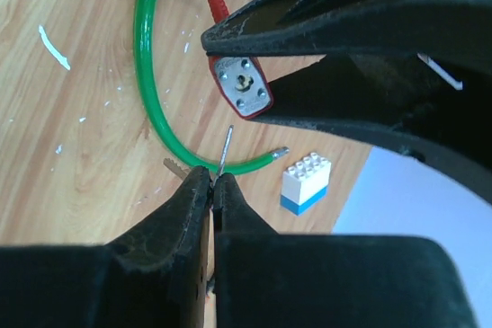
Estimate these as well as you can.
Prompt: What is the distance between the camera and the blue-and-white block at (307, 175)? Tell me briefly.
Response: The range from the camera to the blue-and-white block at (307, 175) is 19.5 in.

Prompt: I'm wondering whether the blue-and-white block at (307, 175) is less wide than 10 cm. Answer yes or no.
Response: Yes

